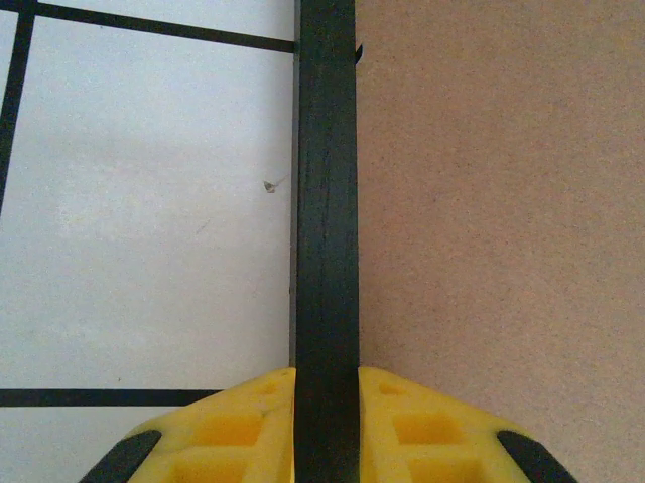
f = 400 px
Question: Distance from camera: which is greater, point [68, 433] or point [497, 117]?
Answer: Point [497, 117]

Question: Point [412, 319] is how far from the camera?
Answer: 11.2 centimetres

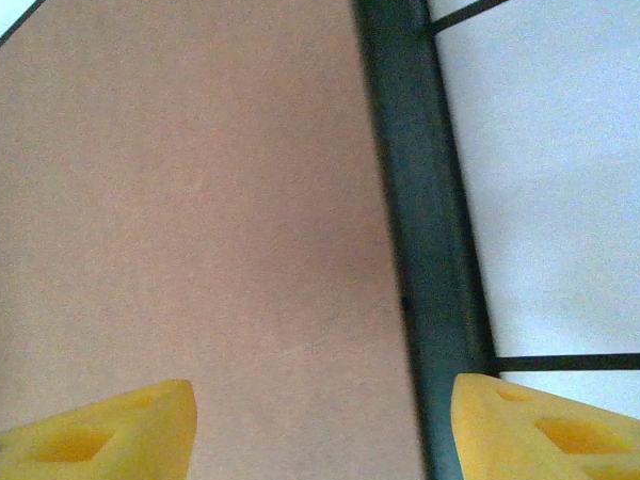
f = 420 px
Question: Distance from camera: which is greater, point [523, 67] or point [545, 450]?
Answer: Point [523, 67]

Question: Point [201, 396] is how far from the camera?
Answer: 18.0 centimetres

